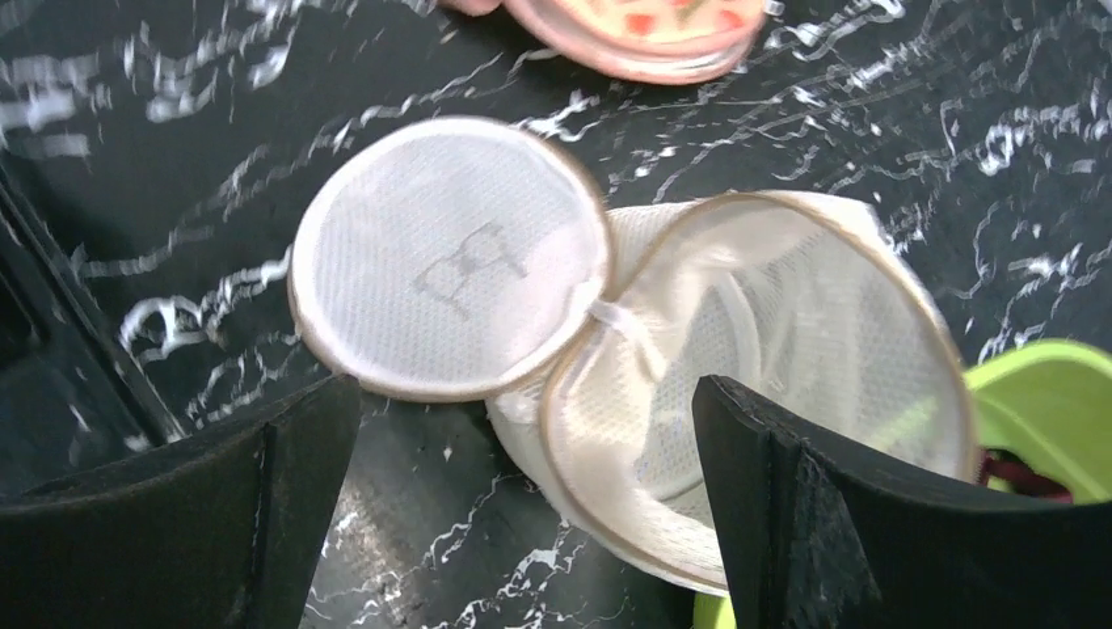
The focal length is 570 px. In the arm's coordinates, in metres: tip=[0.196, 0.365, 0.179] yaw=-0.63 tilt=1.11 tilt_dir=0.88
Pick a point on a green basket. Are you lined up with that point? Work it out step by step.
Green basket: pixel (1040, 387)
Spot straight below the gripper: (503, 415)
Error right in the picture ≈ 0.297 m
Error up in the picture ≈ 0.016 m
Picture right, in the arm's axes = (cos(yaw), sin(yaw)) = (cos(-0.63), sin(-0.63)) = (0.808, -0.589)
Picture up, in the arm's axes = (-sin(yaw), cos(yaw)) = (0.589, 0.808)
Move = error right × picture right + error up × picture up = 0.297 × (0.808, -0.589) + 0.016 × (0.589, 0.808) = (0.249, -0.162) m
New position = tip + move = (0.196, 0.365) + (0.249, -0.162) = (0.445, 0.203) m
Length of the move = √(0.249² + (-0.162)²) = 0.297 m
Lined up (within 0.02 m)? 0.297 ≥ 0.02, so no
